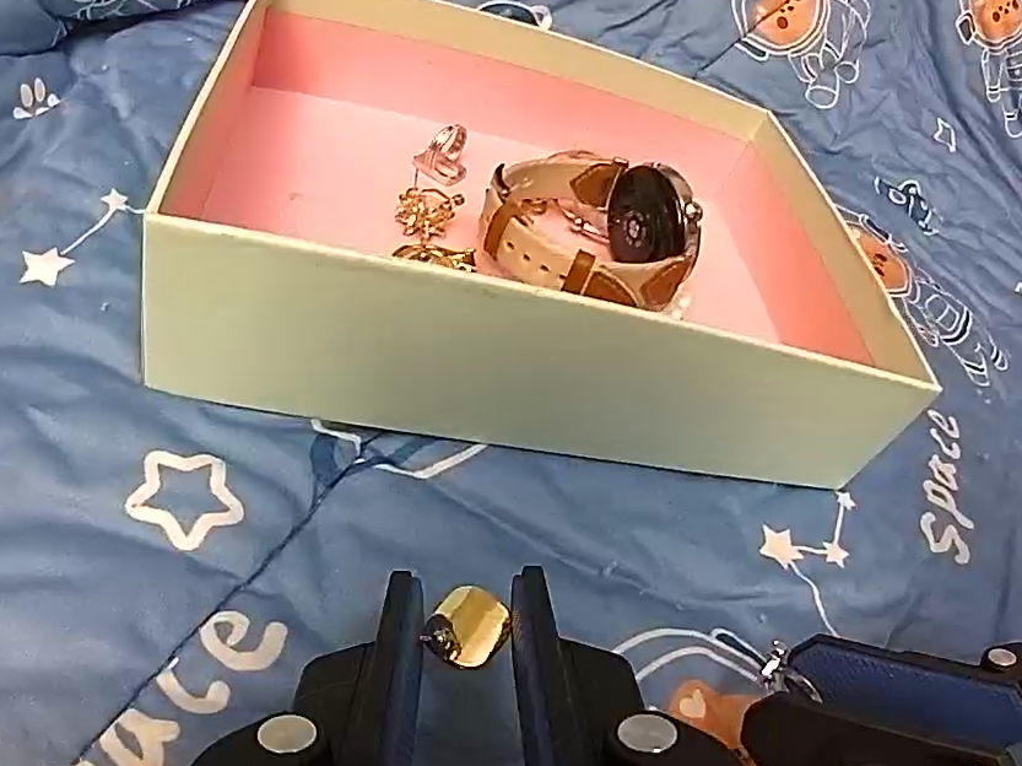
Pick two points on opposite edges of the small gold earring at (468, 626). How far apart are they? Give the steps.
Real size ≈ 1.4 cm
Opposite edges: (443, 660), (492, 595)
Size in the image = √((492 - 443)² + (660 - 595)²) = 81 px
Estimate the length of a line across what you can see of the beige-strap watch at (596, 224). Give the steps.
Real size ≈ 6.5 cm
Opposite edges: (483, 199), (700, 248)
Size in the image = √((700 - 483)² + (248 - 199)²) = 222 px
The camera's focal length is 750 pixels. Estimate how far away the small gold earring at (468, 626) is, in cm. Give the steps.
Distance from the camera = focal length · real size / size in the image = 750 · 1.4 / 81 = 13.0 cm
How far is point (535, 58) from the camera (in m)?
0.251
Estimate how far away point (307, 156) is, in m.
0.231
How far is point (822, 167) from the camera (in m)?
0.368
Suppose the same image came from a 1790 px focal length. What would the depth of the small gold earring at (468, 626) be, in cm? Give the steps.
Distance from the camera = focal length · real size / size in the image = 1790 · 1.4 / 81 = 30.9 cm
